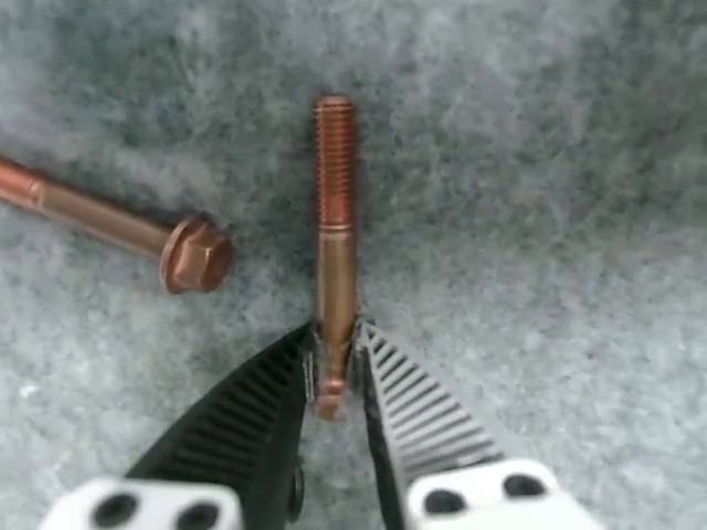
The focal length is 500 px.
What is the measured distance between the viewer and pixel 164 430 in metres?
0.14

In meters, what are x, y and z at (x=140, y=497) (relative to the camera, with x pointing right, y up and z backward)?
(-0.031, -0.034, -0.072)

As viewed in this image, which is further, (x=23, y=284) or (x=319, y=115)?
(x=23, y=284)

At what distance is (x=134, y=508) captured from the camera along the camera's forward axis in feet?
0.24

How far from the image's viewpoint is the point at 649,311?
0.373 ft

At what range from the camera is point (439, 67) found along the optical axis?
0.10 m

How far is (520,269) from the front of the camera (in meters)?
0.12

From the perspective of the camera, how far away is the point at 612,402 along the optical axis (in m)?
0.12

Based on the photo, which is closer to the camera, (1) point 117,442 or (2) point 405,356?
(2) point 405,356

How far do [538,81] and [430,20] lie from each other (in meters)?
0.03

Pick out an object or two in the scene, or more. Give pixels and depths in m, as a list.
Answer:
- spare bolt (120, 230): 0.118 m
- copper bolt (335, 210): 0.110 m

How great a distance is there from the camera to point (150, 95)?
0.11 meters

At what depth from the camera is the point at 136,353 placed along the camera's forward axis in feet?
0.45

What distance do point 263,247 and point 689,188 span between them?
95 millimetres

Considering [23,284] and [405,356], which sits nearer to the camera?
[405,356]

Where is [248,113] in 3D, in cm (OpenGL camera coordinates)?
(-2.4, 3.4, -11.3)

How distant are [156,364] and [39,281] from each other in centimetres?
3.8
